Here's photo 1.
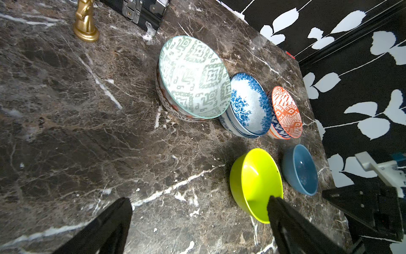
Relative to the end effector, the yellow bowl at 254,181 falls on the right.
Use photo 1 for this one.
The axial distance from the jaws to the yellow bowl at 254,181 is 14.6cm.
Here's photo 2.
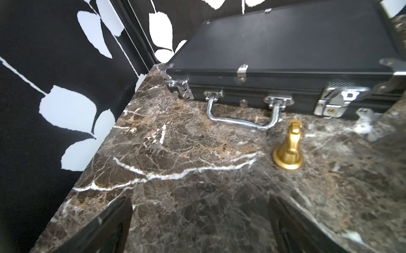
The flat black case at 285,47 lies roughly 20.8cm from the fingertips.
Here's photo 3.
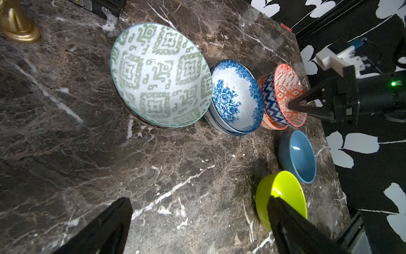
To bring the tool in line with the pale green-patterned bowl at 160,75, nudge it left.
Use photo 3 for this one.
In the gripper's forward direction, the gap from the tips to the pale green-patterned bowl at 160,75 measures 14.8cm.
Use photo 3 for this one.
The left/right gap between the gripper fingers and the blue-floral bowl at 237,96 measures 7.4cm right.
